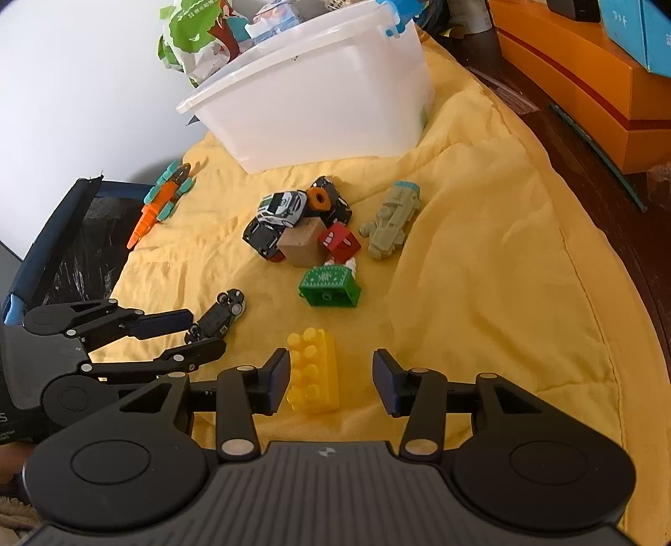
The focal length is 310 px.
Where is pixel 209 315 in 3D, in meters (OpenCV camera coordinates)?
(-0.102, 0.026, 0.244)

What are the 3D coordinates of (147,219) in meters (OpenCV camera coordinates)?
(-0.309, -0.107, 0.452)

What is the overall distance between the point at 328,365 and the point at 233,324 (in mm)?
109

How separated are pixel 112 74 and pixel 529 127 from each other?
3.339 ft

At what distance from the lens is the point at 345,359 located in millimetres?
190

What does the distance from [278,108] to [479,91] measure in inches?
8.18

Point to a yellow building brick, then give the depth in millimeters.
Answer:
(312,371), 171 millimeters

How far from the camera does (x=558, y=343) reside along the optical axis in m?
0.131

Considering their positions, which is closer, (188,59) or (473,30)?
(473,30)

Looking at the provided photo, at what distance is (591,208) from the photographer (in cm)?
16.9

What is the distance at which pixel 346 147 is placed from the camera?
0.292 metres

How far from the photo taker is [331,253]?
0.243 metres

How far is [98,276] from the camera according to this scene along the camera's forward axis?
0.731 m

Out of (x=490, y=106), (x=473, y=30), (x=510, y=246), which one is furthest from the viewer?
(x=473, y=30)

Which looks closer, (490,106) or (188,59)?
(490,106)

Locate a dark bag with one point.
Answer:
[63, 234]

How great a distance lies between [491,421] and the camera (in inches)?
2.44

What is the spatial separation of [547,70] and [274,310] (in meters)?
0.383

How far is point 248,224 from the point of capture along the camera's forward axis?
301 millimetres
